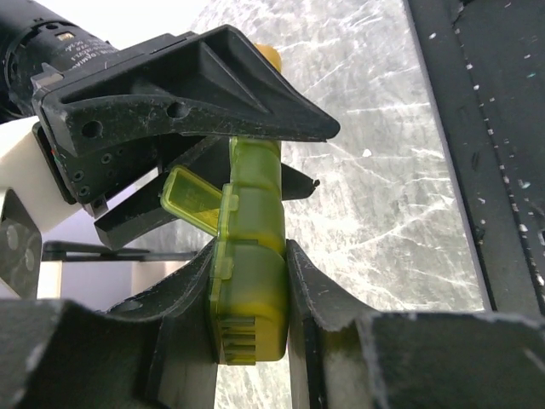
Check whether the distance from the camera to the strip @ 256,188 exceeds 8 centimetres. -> yes
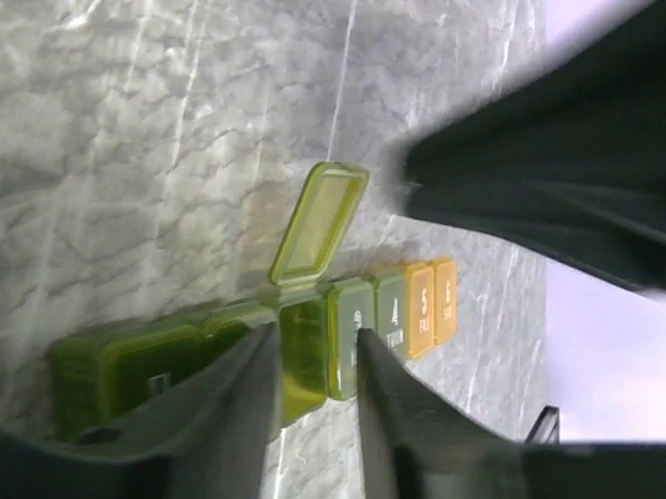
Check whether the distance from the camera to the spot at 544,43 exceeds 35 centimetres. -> yes
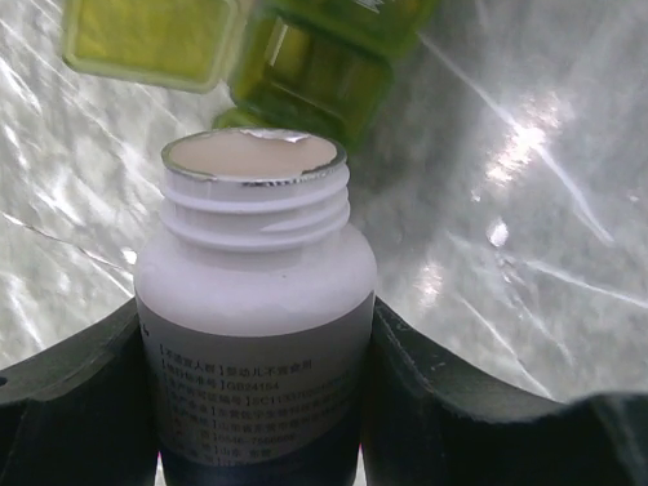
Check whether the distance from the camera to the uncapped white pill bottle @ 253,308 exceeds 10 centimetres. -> no
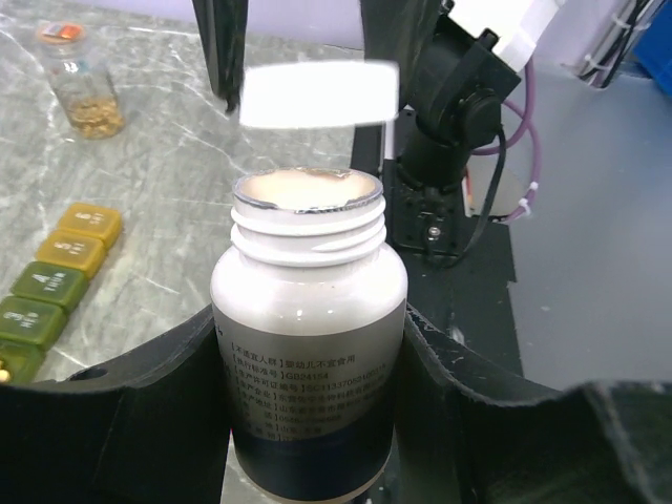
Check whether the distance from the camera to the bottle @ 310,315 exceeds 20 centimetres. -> no
